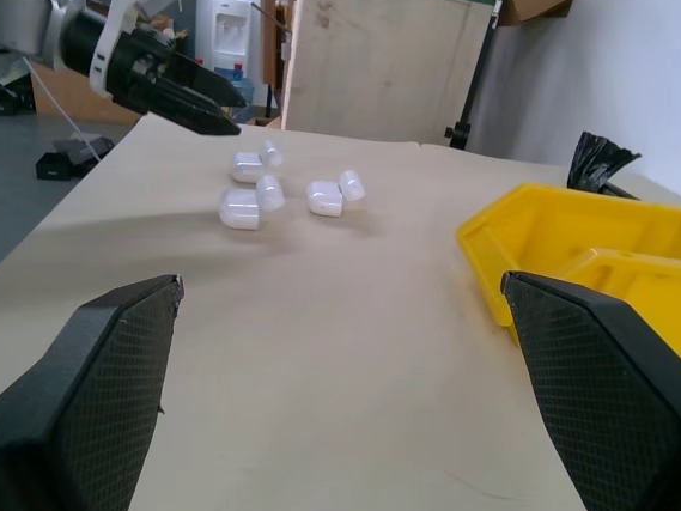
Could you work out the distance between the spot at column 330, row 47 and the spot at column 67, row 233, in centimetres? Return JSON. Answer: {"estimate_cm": 78.6}
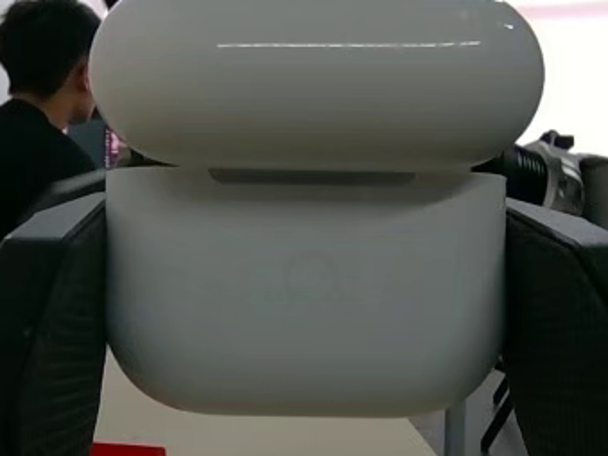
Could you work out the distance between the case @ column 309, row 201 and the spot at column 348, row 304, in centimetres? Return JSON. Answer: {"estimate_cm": 1.3}
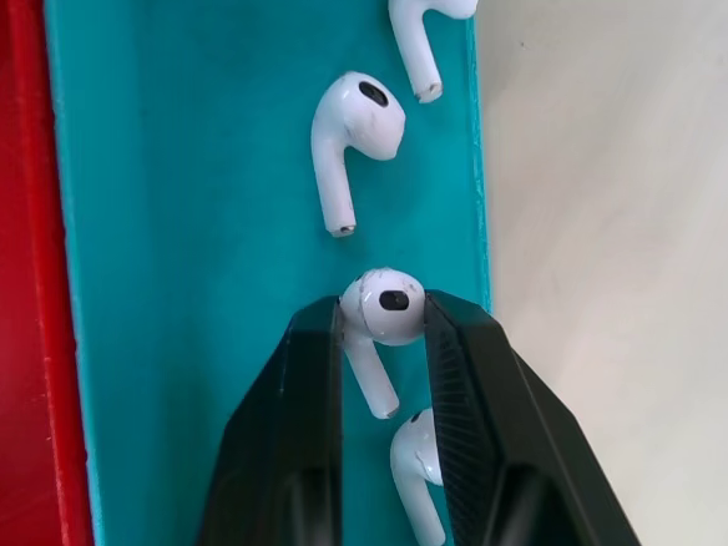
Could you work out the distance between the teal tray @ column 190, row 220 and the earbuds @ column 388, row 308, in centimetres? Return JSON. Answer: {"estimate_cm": 4.5}
